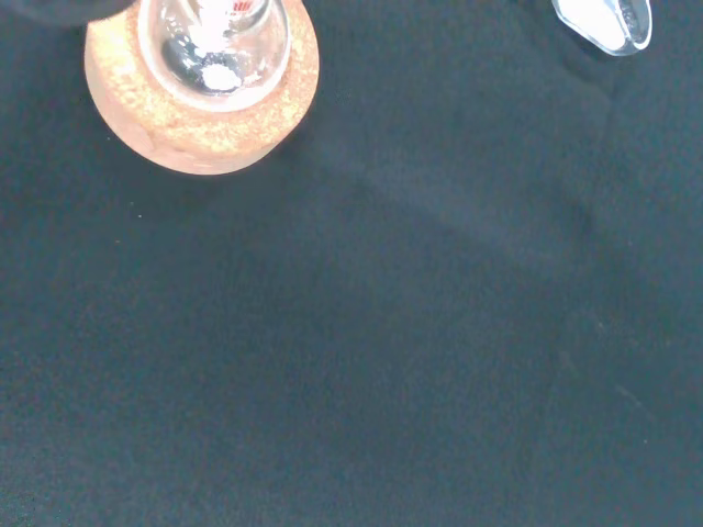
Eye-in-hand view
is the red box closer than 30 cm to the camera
not in this picture
